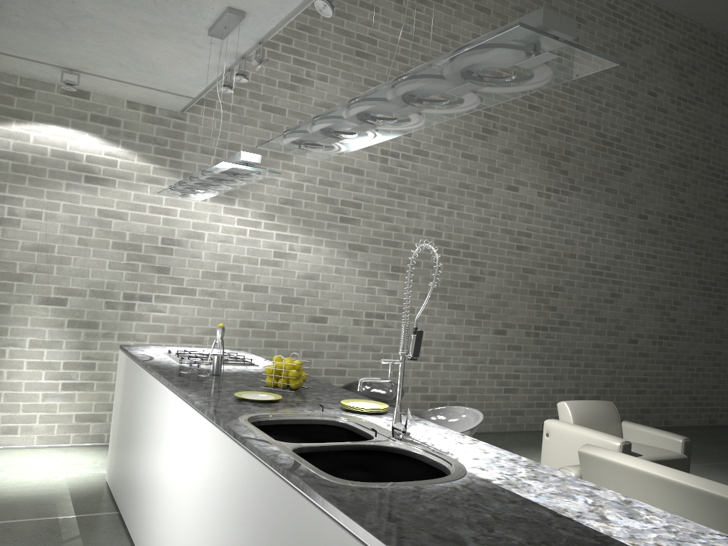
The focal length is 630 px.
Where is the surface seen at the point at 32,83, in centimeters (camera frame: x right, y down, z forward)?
(-270, -154, 512)

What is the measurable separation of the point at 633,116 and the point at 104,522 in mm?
8114

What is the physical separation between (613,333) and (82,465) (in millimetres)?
6739

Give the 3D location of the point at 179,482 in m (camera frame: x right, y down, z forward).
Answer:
(-0.81, 0.92, 2.78)

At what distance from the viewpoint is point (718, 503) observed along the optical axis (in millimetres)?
3123

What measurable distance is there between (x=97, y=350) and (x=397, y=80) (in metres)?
4.62

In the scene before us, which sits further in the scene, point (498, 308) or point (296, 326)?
point (498, 308)

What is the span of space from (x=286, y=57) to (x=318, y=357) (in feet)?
9.85

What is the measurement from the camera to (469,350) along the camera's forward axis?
7369 millimetres

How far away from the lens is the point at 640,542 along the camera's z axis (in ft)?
4.84

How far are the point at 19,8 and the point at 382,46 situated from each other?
12.6 ft

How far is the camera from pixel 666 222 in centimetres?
910

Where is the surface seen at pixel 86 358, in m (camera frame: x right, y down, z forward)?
(-2.36, 0.73, 5.35)

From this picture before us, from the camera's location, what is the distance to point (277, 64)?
615cm

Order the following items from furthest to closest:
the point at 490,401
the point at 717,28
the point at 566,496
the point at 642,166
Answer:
the point at 717,28 > the point at 642,166 > the point at 490,401 > the point at 566,496

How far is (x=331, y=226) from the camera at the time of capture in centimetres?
647

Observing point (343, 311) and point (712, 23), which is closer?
point (343, 311)

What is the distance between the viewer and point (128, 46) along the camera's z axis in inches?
165

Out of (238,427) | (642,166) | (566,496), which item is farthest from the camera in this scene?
(642,166)

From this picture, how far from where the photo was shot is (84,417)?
5.35 metres

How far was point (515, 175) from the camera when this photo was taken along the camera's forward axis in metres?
7.68

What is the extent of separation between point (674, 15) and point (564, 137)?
9.69 feet

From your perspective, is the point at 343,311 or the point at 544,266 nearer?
the point at 343,311
